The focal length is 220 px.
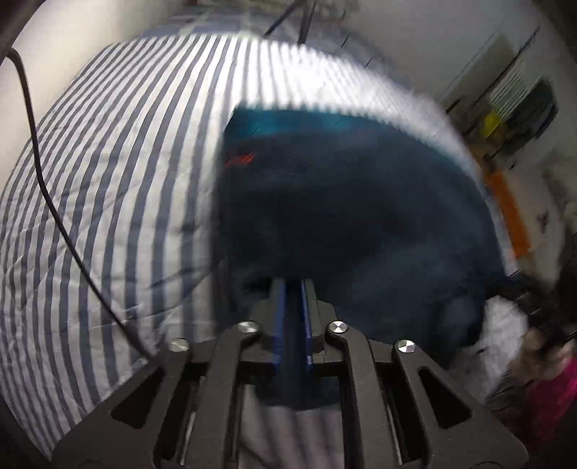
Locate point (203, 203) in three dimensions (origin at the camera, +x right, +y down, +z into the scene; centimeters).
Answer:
(-6.9, -2.0, 16.9)

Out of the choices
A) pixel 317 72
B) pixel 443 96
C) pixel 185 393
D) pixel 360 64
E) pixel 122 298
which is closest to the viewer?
pixel 185 393

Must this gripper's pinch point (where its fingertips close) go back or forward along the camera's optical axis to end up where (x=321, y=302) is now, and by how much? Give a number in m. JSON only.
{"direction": "back", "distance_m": 0.036}

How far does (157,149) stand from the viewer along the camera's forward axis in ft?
0.570

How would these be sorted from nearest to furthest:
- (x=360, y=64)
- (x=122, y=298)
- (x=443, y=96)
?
(x=122, y=298), (x=360, y=64), (x=443, y=96)

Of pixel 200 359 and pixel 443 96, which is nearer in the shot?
pixel 200 359

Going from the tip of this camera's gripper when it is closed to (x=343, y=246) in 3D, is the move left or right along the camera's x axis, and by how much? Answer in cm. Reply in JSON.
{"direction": "right", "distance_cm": 3.3}

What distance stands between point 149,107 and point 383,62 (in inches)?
35.49

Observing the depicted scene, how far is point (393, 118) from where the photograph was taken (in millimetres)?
358

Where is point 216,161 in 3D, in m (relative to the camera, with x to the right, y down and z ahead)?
(-0.067, -0.062, 0.189)

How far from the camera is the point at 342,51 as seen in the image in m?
0.515

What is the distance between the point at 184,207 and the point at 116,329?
11.0 cm

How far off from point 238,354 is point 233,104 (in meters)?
0.257

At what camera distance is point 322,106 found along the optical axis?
0.286 metres

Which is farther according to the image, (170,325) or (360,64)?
(360,64)

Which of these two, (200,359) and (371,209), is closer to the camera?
(200,359)

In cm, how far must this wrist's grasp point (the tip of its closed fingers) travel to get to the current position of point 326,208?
5.2

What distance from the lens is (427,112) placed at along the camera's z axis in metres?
0.502

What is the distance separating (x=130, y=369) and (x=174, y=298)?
2.61 inches

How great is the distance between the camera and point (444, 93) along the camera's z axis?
1566mm

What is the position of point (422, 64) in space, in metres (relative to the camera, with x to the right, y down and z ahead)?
(1.201, -1.478, 1.304)

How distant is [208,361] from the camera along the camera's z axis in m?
0.062

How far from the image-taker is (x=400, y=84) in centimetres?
54.9

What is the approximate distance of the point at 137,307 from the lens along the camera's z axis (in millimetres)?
120

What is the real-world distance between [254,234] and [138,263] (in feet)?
0.301

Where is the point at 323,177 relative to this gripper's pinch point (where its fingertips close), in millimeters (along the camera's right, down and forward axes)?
(22, -67, 8)

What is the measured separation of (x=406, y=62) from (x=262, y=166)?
6.912 feet
